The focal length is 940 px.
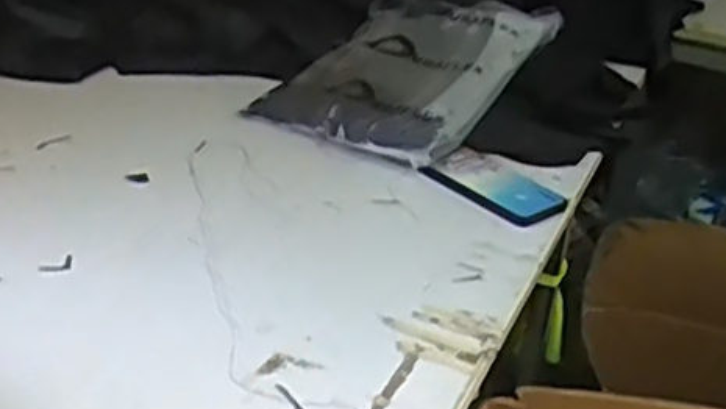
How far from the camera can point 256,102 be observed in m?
1.126

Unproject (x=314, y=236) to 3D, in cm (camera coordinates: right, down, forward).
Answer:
(-4.5, 3.0, 87.8)

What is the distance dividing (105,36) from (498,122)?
0.523m

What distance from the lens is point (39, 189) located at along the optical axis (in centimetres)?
91.6

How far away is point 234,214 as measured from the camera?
2.953 feet

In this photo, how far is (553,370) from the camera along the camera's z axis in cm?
127.3

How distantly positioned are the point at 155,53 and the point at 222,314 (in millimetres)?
561

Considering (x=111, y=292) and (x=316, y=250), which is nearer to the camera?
(x=111, y=292)

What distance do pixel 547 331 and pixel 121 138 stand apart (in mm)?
596

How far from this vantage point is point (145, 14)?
3.994ft

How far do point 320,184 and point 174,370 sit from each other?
1.054 feet

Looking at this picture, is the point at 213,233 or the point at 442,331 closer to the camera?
the point at 442,331

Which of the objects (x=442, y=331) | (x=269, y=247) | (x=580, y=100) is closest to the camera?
(x=442, y=331)

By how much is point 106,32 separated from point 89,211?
41.4 centimetres

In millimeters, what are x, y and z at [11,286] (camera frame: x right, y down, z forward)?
(-291, 68, 774)

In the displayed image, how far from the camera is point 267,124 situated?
1.074m

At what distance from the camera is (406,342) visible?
759 mm

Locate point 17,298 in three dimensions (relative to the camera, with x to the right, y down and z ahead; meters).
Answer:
(-0.281, 0.077, 0.762)

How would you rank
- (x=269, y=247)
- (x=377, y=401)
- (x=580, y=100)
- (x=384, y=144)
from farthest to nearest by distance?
(x=580, y=100) → (x=384, y=144) → (x=269, y=247) → (x=377, y=401)

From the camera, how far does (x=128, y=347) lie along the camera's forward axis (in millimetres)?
725

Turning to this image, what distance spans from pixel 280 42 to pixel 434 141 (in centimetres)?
30.2

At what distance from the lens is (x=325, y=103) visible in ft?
3.529

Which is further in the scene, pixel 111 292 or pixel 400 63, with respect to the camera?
pixel 400 63
